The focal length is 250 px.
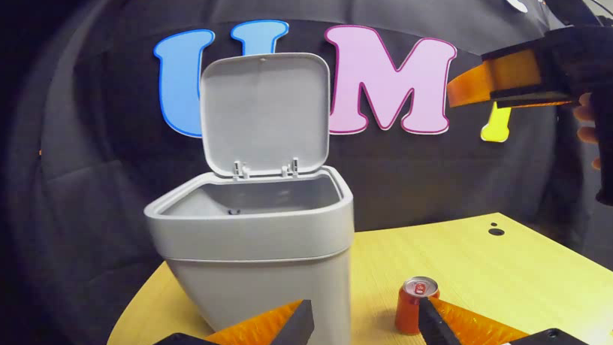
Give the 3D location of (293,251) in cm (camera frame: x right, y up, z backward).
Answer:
(-1.3, -7.1, -18.5)

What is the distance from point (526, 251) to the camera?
1.403 feet

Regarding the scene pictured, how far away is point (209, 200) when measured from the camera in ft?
1.182

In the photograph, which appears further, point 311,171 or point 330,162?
point 330,162

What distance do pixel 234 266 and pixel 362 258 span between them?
452mm

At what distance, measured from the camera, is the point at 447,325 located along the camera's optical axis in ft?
0.254

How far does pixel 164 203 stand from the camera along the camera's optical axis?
0.772 feet

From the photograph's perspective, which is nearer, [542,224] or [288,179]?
[288,179]

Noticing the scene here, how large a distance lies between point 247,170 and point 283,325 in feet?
0.992

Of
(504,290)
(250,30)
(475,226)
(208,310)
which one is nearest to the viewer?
(208,310)

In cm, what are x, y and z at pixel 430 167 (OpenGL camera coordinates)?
(35.8, 1.9, -63.4)

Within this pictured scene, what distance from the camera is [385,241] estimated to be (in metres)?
0.632

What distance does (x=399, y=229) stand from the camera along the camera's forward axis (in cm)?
69.2

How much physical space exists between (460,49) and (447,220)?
0.654 metres

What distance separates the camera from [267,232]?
0.592 feet

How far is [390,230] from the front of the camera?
69.3 centimetres

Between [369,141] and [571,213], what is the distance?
86.2 cm
